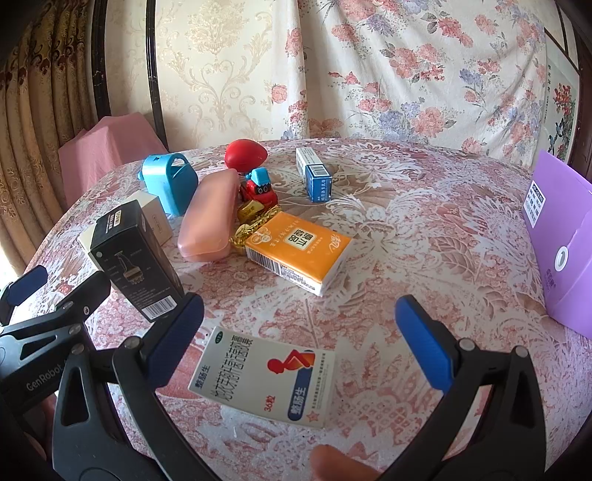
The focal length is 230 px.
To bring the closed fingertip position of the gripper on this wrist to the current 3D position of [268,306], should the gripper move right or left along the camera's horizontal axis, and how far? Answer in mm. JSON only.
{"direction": "left", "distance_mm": 24}

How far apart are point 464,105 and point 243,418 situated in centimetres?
94.8

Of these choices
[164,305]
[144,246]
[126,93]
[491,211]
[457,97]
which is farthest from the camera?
[126,93]

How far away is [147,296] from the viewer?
13.1 cm

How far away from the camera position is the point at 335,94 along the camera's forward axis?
595mm

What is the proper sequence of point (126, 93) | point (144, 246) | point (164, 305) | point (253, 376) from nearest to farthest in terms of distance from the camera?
point (253, 376)
point (144, 246)
point (164, 305)
point (126, 93)

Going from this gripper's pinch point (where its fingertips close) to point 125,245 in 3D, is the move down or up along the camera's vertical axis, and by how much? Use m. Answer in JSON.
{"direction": "up", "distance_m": 0.027}

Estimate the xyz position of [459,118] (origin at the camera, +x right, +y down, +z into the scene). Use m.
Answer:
(0.572, -0.397, 0.593)

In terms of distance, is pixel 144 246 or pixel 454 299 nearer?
pixel 144 246

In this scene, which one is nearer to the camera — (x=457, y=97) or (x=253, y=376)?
(x=253, y=376)

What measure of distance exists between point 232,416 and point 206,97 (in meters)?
0.86

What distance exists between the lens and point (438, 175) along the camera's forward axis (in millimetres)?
333

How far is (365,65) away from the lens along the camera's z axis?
523 mm

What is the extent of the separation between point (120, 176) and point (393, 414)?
1.974 ft

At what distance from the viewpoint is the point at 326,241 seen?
179mm

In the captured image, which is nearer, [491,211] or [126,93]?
[491,211]

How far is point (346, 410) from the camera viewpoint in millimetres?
101

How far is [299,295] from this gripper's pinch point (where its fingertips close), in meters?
0.04

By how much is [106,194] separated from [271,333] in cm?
43.6

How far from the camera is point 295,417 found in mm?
73

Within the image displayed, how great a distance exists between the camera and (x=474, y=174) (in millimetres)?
353

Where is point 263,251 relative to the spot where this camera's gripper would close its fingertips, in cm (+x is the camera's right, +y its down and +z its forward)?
(-2.9, -2.0, 4.7)

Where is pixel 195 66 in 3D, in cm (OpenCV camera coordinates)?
(-36.2, -57.2, 58.2)

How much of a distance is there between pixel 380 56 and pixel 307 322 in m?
0.72

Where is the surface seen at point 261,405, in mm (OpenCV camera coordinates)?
(-17, 77, 78)

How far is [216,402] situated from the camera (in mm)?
77

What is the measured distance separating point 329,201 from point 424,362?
222mm
